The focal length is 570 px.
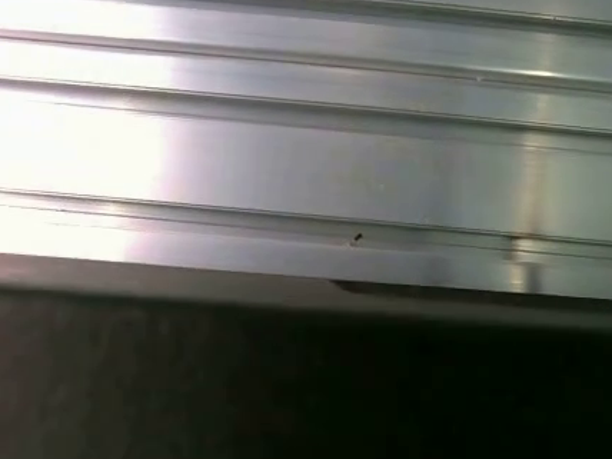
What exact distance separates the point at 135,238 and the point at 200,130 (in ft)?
0.156

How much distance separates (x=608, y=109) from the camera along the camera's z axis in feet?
0.656

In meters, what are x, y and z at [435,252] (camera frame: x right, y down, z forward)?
(0.049, 0.009, 0.211)

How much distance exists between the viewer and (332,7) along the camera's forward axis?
7.84 inches

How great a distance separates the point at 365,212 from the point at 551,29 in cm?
9.3

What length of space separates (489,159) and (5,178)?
17.6 cm

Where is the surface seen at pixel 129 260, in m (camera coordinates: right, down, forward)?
(-0.066, 0.012, 0.215)

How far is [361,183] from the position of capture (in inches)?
8.19

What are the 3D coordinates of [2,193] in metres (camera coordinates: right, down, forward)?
(-0.112, -0.013, 0.213)

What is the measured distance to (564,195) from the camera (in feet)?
0.677

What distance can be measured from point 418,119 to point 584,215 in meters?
0.072

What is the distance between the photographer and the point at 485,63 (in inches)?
7.84

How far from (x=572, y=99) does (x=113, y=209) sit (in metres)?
0.173

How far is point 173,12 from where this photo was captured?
0.656ft

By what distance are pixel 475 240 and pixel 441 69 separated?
0.064 meters

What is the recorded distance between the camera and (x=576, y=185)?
8.10 inches

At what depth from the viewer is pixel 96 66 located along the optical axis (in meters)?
0.203

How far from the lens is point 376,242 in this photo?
212 millimetres
